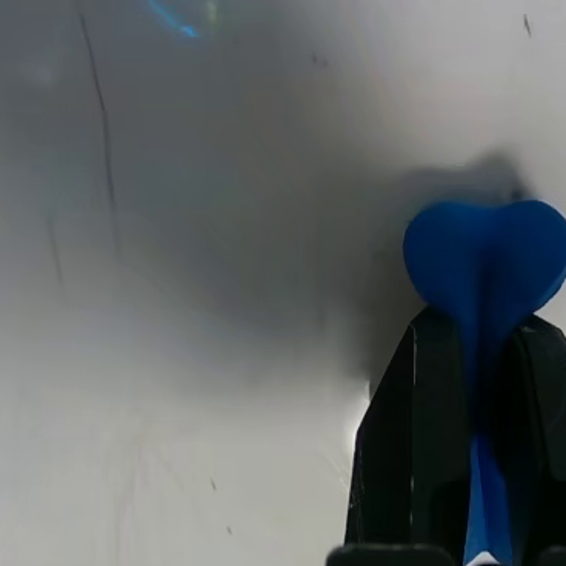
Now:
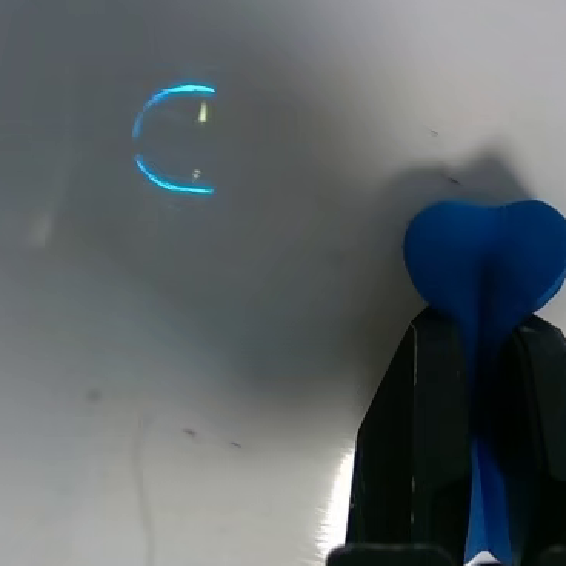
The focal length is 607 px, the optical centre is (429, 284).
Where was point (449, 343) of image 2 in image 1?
on the gripper
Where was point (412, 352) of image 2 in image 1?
on the gripper
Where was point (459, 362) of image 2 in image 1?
on the gripper
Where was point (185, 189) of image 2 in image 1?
out of view
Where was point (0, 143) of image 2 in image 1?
out of view
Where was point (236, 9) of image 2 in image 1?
out of view
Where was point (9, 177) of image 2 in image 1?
out of view
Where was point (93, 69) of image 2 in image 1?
out of view
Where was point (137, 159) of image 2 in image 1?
out of view
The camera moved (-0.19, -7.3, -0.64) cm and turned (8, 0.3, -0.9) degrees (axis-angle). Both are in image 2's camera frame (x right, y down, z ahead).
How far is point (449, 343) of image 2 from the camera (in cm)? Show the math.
Match in image 1: it moves with the camera, so can't triangulate
Estimated depth ≈ 10.4 cm
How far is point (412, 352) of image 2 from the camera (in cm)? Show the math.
Match in image 1: it moves with the camera, so can't triangulate
Estimated depth ≈ 10.2 cm
